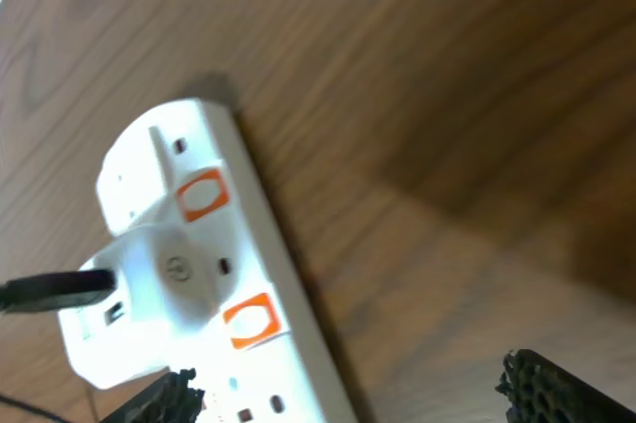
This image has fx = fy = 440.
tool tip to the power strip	7.2 cm
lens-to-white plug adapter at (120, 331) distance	14.6 cm
